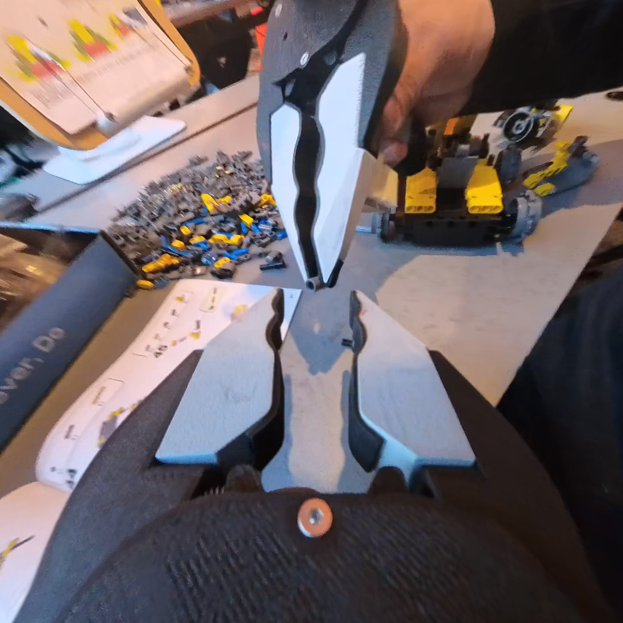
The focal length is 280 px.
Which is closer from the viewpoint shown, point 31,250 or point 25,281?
point 25,281

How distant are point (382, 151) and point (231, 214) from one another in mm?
190

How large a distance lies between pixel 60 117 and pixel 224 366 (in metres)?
0.470

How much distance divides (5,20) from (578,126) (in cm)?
67.8

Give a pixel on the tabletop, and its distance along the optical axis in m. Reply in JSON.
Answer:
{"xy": [456, 310], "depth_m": 0.211}

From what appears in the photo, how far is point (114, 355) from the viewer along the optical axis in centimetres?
24.0

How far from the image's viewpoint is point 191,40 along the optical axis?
1547 millimetres

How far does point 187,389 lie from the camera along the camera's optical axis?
0.080 metres

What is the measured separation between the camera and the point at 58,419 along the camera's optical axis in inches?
8.31

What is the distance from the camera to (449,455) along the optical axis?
62 millimetres

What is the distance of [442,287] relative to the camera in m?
0.226

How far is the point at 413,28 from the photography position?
0.151 meters

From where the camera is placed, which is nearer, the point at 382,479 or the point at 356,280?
the point at 382,479

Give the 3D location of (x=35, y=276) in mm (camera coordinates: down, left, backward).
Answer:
(-30, 244, -260)

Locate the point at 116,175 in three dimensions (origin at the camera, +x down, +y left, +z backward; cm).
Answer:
(-21.5, 30.9, -46.7)

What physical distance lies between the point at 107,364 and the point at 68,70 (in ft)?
1.336

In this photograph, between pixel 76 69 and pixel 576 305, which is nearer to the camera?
pixel 576 305

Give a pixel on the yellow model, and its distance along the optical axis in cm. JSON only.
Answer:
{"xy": [452, 199], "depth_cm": 24.0}

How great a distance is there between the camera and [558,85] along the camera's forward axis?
0.666 feet
